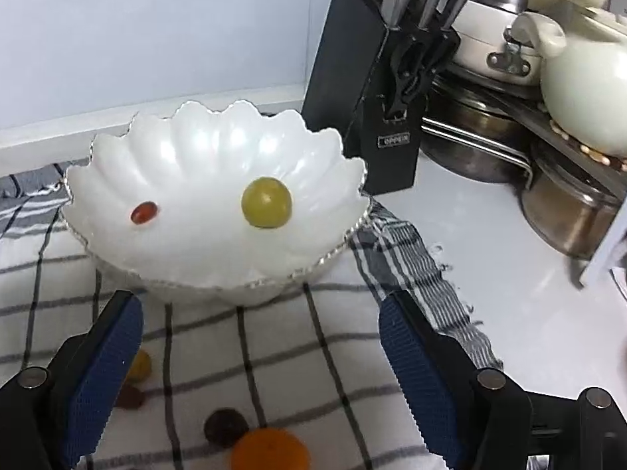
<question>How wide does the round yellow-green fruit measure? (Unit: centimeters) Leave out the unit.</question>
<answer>4.7</answer>
